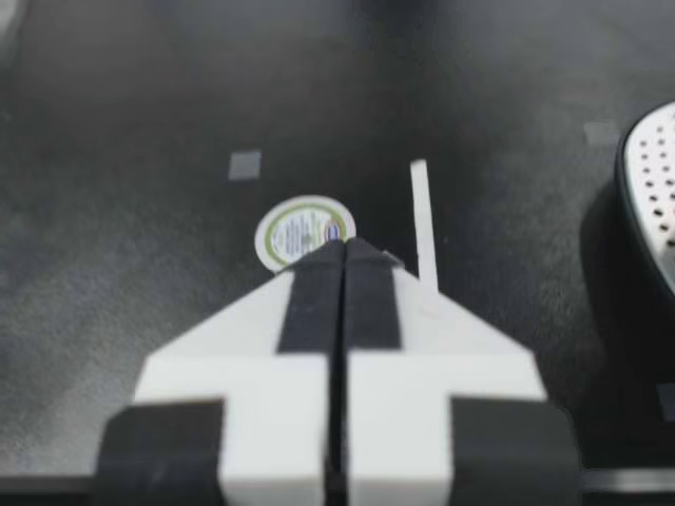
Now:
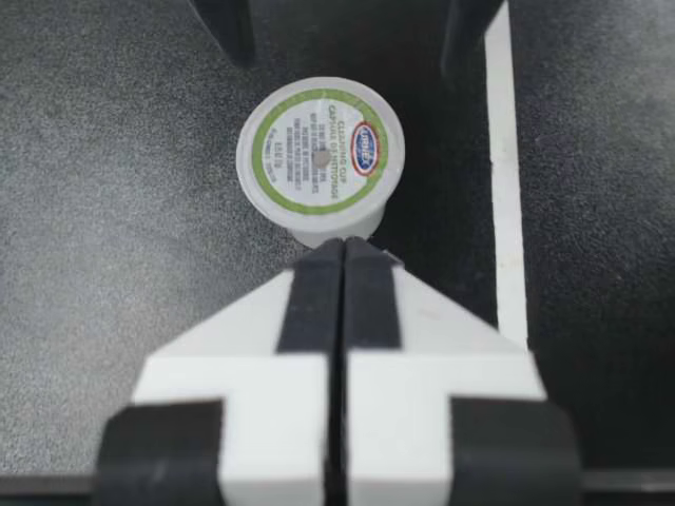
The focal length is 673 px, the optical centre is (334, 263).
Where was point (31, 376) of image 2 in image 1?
[111, 396]
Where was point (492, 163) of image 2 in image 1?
[417, 253]
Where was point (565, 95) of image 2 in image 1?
[463, 212]
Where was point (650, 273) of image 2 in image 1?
[520, 312]
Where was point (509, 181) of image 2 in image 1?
[429, 263]
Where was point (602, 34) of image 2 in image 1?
[484, 177]
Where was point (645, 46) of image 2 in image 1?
[511, 183]
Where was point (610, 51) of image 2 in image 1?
[489, 186]
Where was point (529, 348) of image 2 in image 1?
hidden
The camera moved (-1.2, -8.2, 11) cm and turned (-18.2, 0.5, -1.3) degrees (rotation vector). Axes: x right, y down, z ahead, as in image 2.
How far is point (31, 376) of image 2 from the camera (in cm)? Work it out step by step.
In image 1: (111, 396)
Lens distortion: small
Corrected for the turn = (111, 396) rotated by (18.2, -0.5, 1.3) degrees = (106, 175)
Shift in y = 175 − 376 = -201 px
Pixels from centre = 175 − 263 = -88 px
Depth = (focal length × move down − pixels from centre × move ahead) ÷ shift = (673 × (-8.2) − (-88) × 11) ÷ (-201) = (-5518.6 − (-968)) ÷ (-201) = -4550.6 ÷ (-201) = 22.6 cm
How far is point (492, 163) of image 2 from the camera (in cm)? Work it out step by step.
In image 1: (417, 253)
Lens distortion: small
Corrected for the turn = (417, 253) rotated by (18.2, -0.5, 1.3) degrees = (418, 33)
Shift in y = 33 − 163 = -130 px
Pixels from centre = 33 − 263 = -230 px
Depth = (focal length × move down − pixels from centre × move ahead) ÷ shift = (673 × (-8.2) − (-230) × 11) ÷ (-130) = (-5518.6 − (-2530)) ÷ (-130) = -2988.6 ÷ (-130) = 23.0 cm
